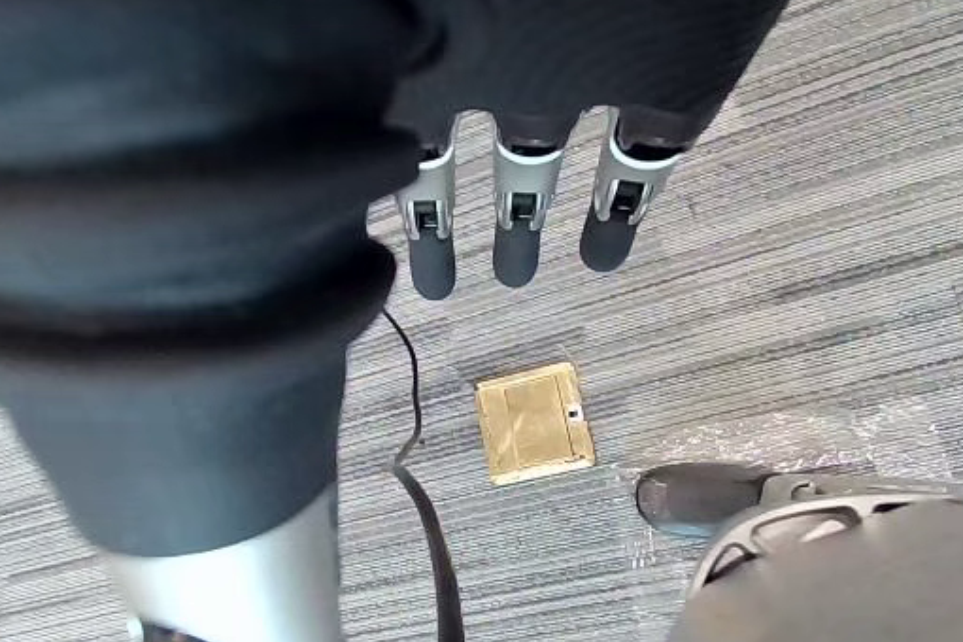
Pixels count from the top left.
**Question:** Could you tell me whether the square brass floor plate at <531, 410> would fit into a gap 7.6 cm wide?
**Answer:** no

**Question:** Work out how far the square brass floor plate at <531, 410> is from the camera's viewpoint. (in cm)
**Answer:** 58.1 cm

